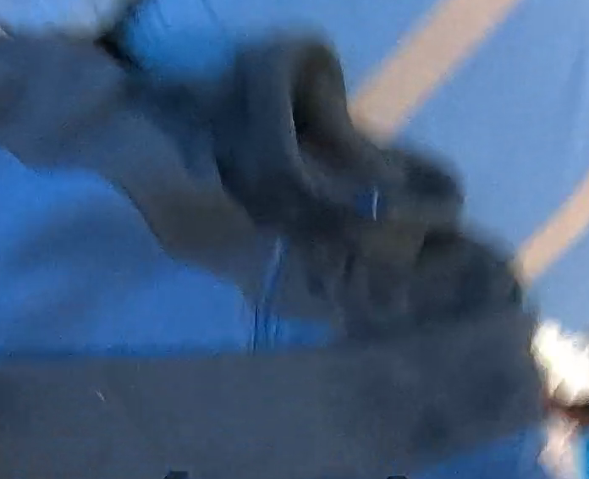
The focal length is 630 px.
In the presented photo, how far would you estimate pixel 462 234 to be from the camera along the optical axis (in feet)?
1.675

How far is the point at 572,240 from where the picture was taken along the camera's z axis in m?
0.547

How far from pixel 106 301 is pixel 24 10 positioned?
226 mm

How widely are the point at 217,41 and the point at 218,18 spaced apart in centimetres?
1.7

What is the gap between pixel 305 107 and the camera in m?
0.389

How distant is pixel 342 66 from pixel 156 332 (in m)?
0.241

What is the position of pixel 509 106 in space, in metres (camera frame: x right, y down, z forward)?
(0.170, -0.111, 0.472)

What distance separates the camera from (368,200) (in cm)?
36.8

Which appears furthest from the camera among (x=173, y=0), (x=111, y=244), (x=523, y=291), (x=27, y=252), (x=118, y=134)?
(x=523, y=291)

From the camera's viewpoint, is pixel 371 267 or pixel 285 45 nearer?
pixel 285 45

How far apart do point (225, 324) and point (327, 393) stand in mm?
73

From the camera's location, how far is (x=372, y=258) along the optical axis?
0.435m

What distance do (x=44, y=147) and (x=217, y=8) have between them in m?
0.168

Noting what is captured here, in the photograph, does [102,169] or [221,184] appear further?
[221,184]

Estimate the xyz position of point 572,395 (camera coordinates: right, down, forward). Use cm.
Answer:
(29.5, 15.6, 59.6)

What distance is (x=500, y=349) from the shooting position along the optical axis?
1.534 ft

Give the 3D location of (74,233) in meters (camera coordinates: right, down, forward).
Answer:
(-0.103, -0.005, 0.280)

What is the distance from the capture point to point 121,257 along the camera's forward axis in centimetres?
29.4

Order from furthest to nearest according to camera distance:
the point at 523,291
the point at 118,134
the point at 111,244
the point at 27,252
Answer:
the point at 523,291 > the point at 118,134 > the point at 111,244 > the point at 27,252

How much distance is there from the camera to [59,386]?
9.30 inches

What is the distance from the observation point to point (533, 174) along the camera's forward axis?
0.504m

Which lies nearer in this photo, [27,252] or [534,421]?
[27,252]

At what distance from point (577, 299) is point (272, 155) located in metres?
0.393
